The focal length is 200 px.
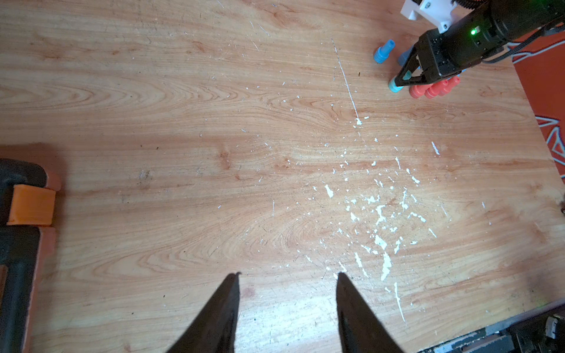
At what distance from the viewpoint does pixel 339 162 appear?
1.087 feet

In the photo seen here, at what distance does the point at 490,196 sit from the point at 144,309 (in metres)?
0.608

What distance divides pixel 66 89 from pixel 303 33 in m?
0.375

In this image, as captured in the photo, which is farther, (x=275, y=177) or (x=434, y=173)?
(x=434, y=173)

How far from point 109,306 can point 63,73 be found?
0.281 metres

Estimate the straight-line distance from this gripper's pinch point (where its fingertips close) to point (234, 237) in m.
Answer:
0.184

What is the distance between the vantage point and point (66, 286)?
0.695 feet

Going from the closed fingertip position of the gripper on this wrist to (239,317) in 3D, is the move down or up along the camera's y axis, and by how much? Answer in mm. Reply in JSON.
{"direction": "down", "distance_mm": 119}

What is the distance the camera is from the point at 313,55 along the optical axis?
374 mm

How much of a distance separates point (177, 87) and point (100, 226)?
197 millimetres

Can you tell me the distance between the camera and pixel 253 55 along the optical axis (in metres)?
0.341

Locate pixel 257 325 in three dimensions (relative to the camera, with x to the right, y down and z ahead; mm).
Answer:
(-35, 179, 246)

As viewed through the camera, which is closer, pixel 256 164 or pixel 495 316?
pixel 256 164

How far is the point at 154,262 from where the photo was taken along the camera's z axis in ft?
0.774

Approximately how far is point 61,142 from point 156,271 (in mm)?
188

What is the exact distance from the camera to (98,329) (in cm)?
21.0

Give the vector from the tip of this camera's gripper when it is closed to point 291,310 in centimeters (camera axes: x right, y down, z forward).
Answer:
(0.8, 12.0, 16.4)

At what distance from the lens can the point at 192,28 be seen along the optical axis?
1.063ft

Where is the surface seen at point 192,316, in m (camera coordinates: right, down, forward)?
(-0.109, 0.161, 0.232)

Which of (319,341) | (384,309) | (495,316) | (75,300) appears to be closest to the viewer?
(75,300)

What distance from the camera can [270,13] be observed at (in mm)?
373

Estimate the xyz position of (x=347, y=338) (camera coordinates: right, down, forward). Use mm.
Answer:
(25, 62, 78)

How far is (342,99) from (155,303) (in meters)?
0.393

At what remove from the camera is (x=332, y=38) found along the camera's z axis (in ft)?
1.304

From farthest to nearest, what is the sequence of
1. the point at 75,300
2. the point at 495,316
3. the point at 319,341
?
the point at 495,316 → the point at 319,341 → the point at 75,300

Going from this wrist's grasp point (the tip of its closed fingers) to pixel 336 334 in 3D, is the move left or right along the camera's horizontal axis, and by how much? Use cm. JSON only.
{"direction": "right", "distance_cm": 6.8}

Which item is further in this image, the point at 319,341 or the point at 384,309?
the point at 384,309
